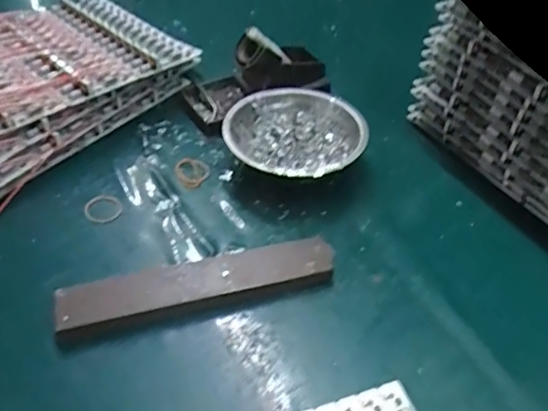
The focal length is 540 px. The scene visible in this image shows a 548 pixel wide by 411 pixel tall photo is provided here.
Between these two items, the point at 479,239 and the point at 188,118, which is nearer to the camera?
the point at 479,239

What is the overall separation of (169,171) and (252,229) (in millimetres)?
111

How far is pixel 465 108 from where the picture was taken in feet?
1.614

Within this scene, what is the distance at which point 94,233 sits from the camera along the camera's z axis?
450 mm

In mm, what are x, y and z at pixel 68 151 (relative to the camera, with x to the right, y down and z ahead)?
(-195, -51, 511)

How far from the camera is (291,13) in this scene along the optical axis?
776mm

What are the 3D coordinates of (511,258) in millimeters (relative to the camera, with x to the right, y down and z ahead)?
(193, 43, 437)

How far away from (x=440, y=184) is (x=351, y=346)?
19.5 centimetres

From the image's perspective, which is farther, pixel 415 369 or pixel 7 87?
pixel 7 87

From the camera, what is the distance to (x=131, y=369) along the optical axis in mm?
366

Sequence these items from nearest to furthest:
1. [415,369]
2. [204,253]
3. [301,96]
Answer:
[415,369]
[204,253]
[301,96]

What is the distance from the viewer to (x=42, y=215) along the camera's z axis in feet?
1.489

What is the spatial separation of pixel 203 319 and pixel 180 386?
52 mm

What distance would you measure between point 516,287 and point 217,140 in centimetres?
30.0

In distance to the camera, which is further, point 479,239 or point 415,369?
point 479,239

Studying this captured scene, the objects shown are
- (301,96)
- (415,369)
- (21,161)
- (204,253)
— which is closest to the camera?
(415,369)

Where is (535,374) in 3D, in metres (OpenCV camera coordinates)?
(0.177, 0.114, 0.366)

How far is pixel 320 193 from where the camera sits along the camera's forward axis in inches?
19.16

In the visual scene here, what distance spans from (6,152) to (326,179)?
0.283 m

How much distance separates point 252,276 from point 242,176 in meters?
0.129

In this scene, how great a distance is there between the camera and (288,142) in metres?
0.522

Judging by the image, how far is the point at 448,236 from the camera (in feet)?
1.475

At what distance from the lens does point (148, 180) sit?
19.69 inches
